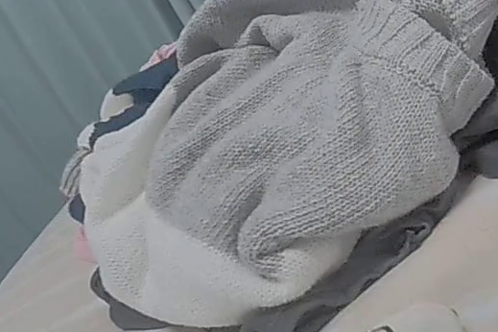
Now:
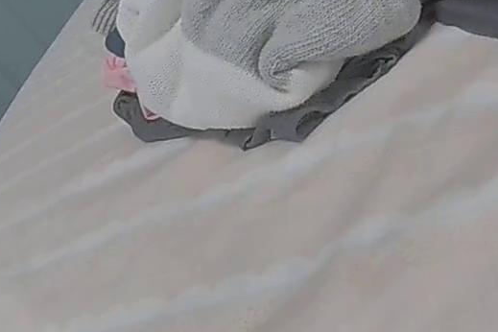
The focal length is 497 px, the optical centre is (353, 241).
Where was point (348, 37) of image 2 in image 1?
[362, 203]
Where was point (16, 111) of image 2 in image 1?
[16, 273]
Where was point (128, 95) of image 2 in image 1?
[99, 272]
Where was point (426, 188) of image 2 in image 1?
out of view
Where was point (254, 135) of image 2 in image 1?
out of view
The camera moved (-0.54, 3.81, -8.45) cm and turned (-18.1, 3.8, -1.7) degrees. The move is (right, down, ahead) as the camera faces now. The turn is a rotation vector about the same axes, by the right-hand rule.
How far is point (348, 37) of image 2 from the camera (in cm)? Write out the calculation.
Match in image 1: (362, 203)
Lens distortion: too large to triangulate
Estimated depth ≈ 27.4 cm
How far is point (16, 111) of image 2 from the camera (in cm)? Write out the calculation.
Match in image 1: (16, 273)
Lens distortion: too large to triangulate
Estimated depth ≈ 67.3 cm
